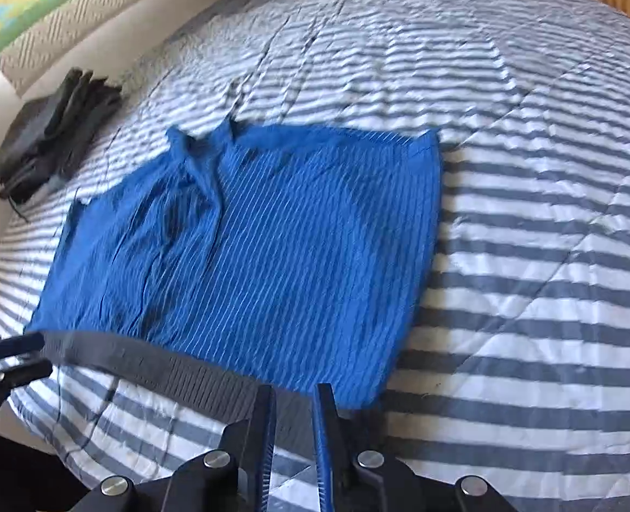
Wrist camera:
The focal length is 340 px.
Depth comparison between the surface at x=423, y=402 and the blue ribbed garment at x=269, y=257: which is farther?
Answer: blue ribbed garment at x=269, y=257
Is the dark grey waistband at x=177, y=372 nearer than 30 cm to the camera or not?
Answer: yes
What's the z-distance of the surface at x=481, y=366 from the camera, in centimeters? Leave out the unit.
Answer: 13.6
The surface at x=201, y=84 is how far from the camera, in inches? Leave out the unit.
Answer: 16.8
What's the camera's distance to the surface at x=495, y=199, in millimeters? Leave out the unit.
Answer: 180
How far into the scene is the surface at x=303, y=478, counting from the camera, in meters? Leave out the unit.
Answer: 0.131
